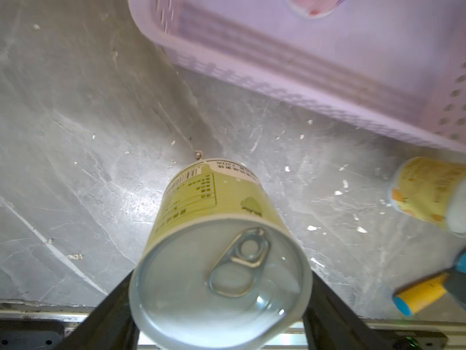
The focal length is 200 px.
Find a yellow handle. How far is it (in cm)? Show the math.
Location: (412, 299)
Edge pixels: (397, 307), (443, 286)
Size in pixels = √((443 − 397)² + (307 − 286)²) = 51 px
Physical size ≈ 7.9 cm
Depth = focal length × physical size ÷ size in pixels = 200 × 7.9 ÷ 51 = 31.0 cm
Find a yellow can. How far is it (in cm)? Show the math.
Location: (445, 193)
Edge pixels: (438, 225), (449, 162)
Size in pixels = √((449 − 438)² + (225 − 162)²) = 64 px
Physical size ≈ 6.8 cm
Depth = focal length × physical size ÷ size in pixels = 200 × 6.8 ÷ 64 = 21.2 cm
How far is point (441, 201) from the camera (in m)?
0.212
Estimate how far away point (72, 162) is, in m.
0.189
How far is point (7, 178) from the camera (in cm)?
18.2
